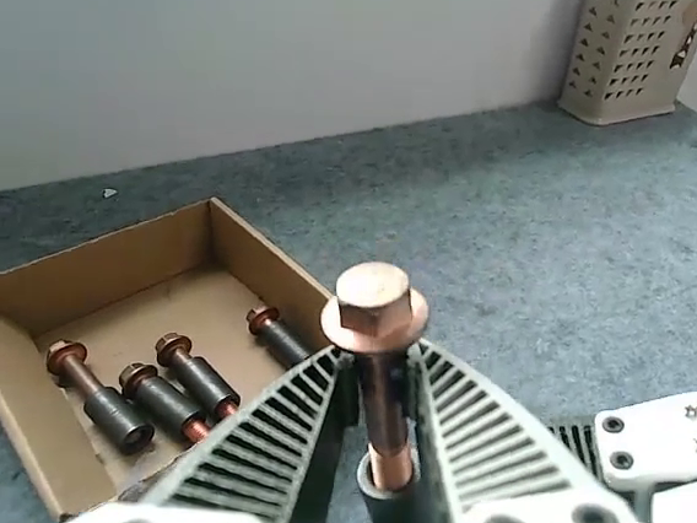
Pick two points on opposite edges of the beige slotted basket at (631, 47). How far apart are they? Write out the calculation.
Physical size ≈ 13.7 cm
Edges: (577, 27), (693, 56)
Size in the image = √((693 - 577)² + (56 - 27)²) = 120 px
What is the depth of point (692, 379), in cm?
34.4
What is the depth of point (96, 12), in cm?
38.4
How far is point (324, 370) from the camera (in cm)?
11.5
